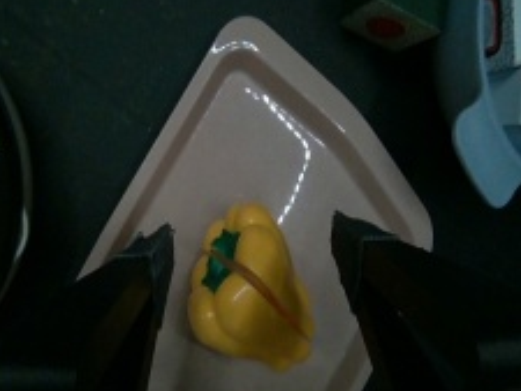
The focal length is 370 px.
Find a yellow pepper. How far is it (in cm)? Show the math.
Location: (246, 297)
Edge pixels: (191, 316), (294, 273)
Size in the image = √((294 - 191)² + (316 - 273)²) = 112 px
True size ≈ 5.0 cm
Distance from the camera = focal length × true size / size in the image = 370 × 5.0 / 112 = 16.5 cm
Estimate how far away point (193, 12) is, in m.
0.19
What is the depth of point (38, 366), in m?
0.07
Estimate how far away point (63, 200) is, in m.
0.19
